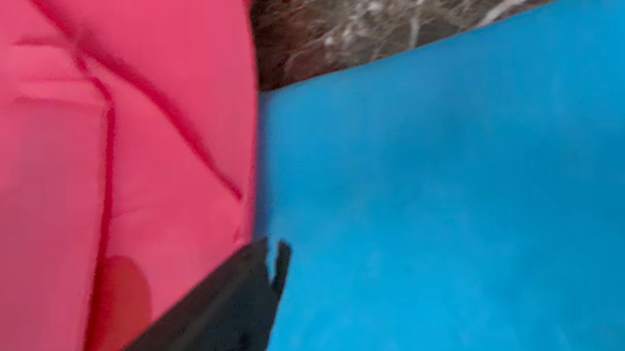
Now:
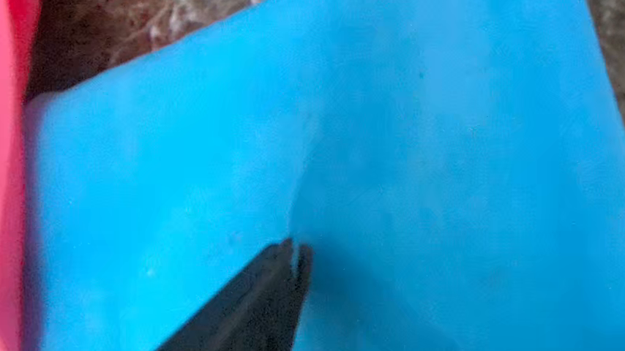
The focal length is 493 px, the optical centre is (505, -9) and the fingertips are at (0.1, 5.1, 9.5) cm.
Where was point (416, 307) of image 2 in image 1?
[546, 262]
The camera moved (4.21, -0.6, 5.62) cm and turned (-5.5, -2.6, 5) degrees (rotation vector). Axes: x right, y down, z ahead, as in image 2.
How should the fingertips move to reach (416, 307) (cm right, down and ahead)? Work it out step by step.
Match in image 1: (546, 262)
Lens distortion: small
With the camera's turn undone = (546, 262) rotated by (5.5, 2.6, -5) degrees = (587, 199)
Parallax in x = 587 − 416 = 171 px
Pixels from centre = 587 − 505 = 82 px
Depth = (focal length × move right − pixels from centre × move ahead) ÷ parallax = (493 × 4.21 − 82 × 5.62) ÷ 171 = (2075.53 − 460.84) ÷ 171 = 1614.69 ÷ 171 = 9.4 cm
Right of the camera ≈ -1.7 cm
Down from the camera ≈ 5.7 cm
Offset = (right, down, depth) − fingertips = (-1.7, 5.7, 9.4) − (0.1, 5.1, 9.5) = (-1.8, 0.6, -0.1) cm
Between the fingers? yes
